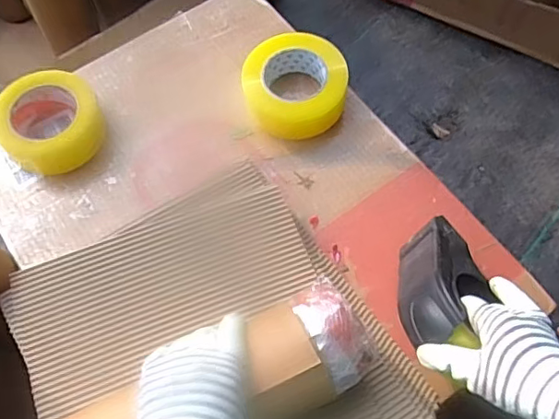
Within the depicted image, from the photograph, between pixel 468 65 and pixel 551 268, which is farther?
pixel 468 65

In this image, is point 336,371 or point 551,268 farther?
point 551,268

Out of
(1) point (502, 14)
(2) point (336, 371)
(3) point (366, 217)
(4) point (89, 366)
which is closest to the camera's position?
(2) point (336, 371)

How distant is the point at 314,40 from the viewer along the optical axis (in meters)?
0.678

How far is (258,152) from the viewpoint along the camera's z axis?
2.277ft

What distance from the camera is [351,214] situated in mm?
656

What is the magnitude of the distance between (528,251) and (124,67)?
689mm

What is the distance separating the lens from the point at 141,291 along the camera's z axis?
0.619 m

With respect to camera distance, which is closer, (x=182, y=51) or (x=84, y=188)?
(x=84, y=188)

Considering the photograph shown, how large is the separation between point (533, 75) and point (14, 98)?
903mm

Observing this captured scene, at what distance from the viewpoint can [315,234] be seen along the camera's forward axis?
25.66 inches

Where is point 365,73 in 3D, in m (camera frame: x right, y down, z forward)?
(0.163, -0.258, 1.038)

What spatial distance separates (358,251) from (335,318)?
182 millimetres

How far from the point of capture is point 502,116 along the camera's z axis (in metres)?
1.018

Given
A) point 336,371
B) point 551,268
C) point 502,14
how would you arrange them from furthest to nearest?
point 502,14 → point 551,268 → point 336,371

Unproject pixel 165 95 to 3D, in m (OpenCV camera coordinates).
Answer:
(-0.153, -0.154, 0.741)

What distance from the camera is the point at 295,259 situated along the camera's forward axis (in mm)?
600

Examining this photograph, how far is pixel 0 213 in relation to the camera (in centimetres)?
67.7

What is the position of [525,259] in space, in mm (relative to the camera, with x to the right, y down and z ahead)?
(401, 81, 895)

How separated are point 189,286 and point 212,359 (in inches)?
7.08

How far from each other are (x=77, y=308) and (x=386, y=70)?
718 mm

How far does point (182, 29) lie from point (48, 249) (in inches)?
14.00

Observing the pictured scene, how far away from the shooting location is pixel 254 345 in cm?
46.9
